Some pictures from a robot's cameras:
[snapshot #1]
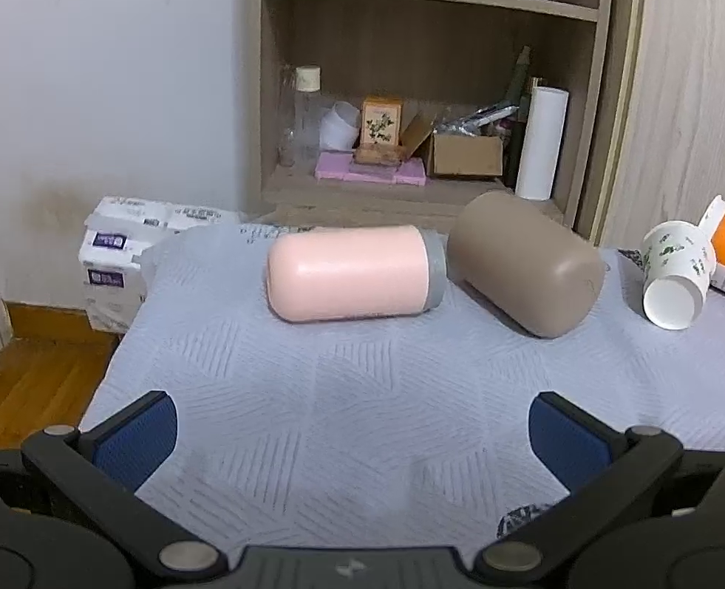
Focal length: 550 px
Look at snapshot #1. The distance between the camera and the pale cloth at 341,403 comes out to 30.5 cm.
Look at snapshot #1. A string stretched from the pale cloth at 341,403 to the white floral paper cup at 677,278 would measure 27.1 cm.
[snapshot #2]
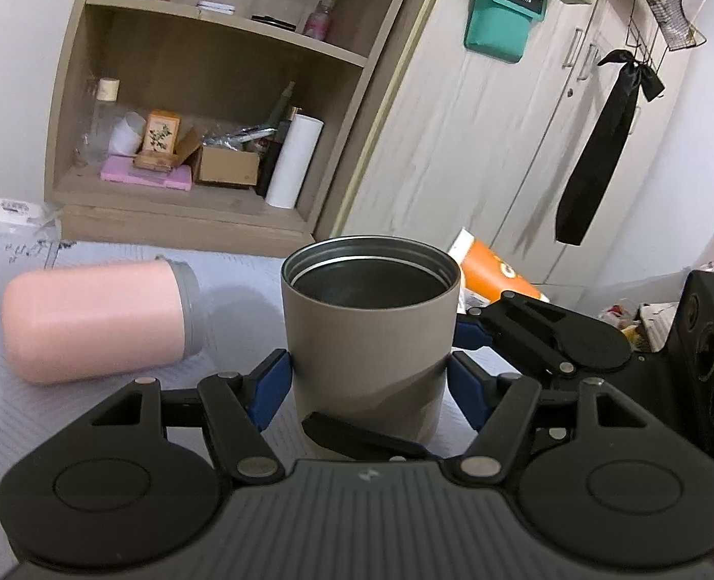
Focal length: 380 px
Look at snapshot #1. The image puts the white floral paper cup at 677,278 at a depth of 37.2 cm.
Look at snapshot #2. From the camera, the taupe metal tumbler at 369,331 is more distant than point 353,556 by 7.6 cm.
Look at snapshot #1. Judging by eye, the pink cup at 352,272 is 34.9 cm from the camera.
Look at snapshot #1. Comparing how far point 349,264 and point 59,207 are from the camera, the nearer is point 349,264.
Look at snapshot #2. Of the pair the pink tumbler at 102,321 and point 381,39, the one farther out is point 381,39.
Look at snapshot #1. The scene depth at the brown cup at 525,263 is 35.4 cm.
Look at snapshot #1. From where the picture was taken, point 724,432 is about 29.1 cm away.
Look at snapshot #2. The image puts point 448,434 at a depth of 24.5 cm.
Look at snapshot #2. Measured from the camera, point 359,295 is 17.0 cm away.
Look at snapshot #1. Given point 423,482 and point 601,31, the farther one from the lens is point 601,31.
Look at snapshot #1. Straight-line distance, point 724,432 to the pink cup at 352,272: 26.9 cm.
